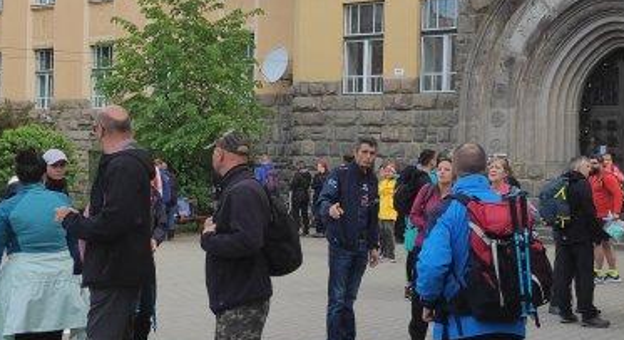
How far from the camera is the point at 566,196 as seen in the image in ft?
39.0

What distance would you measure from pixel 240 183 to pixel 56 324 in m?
1.66

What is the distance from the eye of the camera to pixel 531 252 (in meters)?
5.65

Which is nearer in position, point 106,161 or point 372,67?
point 106,161

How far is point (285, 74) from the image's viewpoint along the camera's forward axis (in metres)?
27.1

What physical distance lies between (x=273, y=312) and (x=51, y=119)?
23131 millimetres

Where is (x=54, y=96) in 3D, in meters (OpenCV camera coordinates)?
(-8.18, -2.34, 34.17)

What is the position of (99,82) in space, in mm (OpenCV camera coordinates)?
(-5059, -2076, 25594)

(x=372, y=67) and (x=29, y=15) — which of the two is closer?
(x=372, y=67)

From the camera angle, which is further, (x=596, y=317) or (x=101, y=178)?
(x=596, y=317)

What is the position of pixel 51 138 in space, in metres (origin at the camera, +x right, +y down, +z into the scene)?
(-6.34, -0.78, 26.18)

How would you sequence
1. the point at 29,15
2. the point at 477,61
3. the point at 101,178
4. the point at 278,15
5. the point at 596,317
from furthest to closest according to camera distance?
the point at 29,15 > the point at 278,15 > the point at 477,61 > the point at 596,317 > the point at 101,178

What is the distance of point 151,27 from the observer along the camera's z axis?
80.1ft

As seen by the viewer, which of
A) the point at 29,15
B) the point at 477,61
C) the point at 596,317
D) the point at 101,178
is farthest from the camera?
the point at 29,15

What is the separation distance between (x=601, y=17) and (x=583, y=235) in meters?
9.93

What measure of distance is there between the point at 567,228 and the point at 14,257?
22.3 feet

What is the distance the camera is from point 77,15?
109 ft

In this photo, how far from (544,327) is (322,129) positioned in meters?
14.3

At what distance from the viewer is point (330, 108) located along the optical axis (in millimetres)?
25223

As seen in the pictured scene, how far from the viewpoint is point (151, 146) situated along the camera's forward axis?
963 inches

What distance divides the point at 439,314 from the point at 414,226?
4.91 m

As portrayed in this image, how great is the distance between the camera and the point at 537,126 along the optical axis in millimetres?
21816

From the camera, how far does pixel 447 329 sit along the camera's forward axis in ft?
18.2
